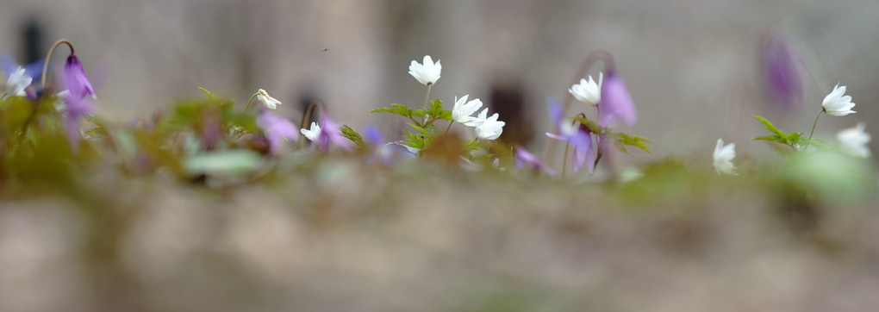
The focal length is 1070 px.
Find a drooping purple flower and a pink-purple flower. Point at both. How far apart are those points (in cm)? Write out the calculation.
Drooping purple flower: pixel (75, 98), depth ≈ 59.3 cm
Pink-purple flower: pixel (573, 138), depth ≈ 59.9 cm
Offset in the image plane ≈ 27.9 cm
Depth offset = 59.9 − 59.3 = 0.6 cm
Distance = √(offset in the image plane² + depth offset²) = √(27.9² + 0.6²) = 27.9 cm
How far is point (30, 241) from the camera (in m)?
0.423
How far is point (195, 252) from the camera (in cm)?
43.1
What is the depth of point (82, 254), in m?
0.421
